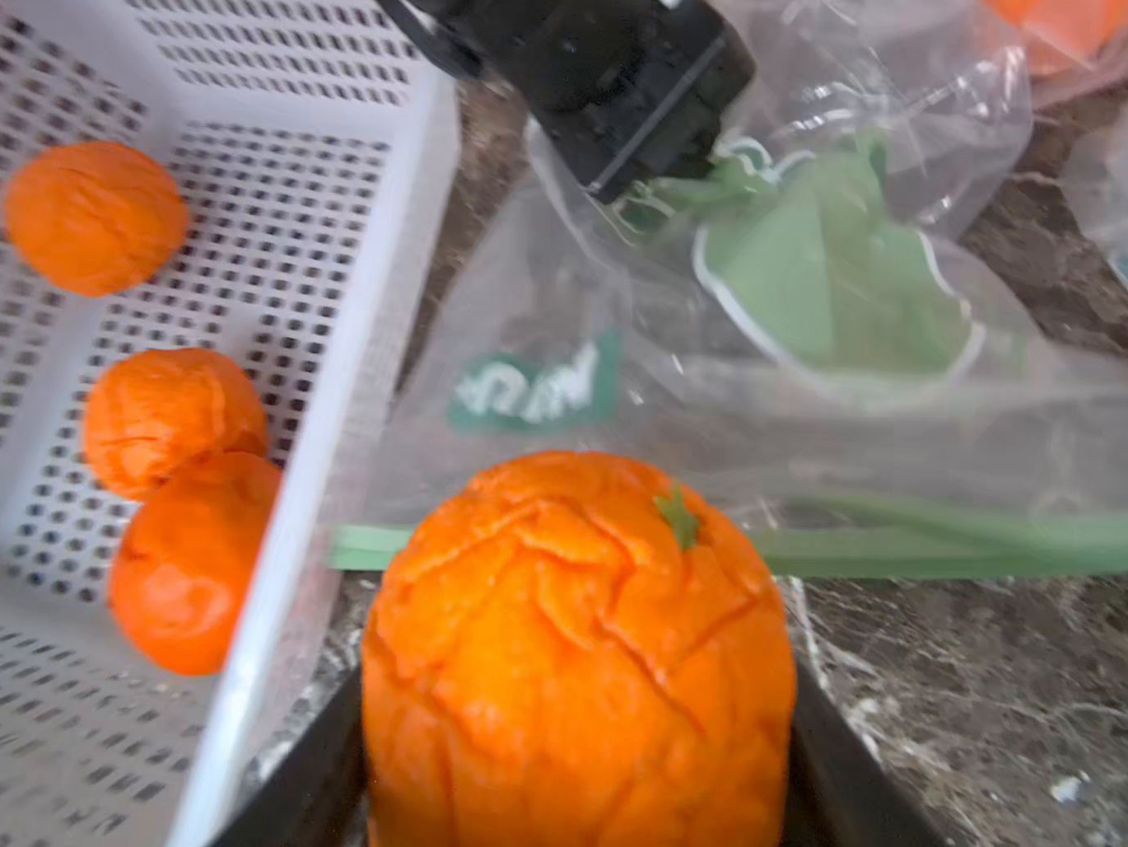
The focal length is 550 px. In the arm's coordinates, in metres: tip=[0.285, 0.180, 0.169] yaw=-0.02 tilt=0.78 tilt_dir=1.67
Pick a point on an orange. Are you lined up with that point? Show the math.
Orange: at (576, 652)
Going straight down, the gripper lands at: (579, 669)
Offset right in the image: about 0.004 m
Offset up in the image: about 0.008 m
Image right, in the arm's axes = (cos(yaw), sin(yaw)) = (cos(-0.02), sin(-0.02)) = (1.000, -0.020)
Image up, in the arm's axes = (-sin(yaw), cos(yaw)) = (0.020, 1.000)
Move = offset right * image right + offset up * image up = 0.004 * (1.000, -0.020) + 0.008 * (0.020, 1.000) = (0.004, 0.008) m
Goal = tip + move = (0.285, 0.180) + (0.004, 0.008) = (0.289, 0.188) m
Distance to move = sqrt(0.004^2 + 0.008^2) = 0.009 m
Lined up (within 0.02 m)? 0.009 < 0.02, so yes
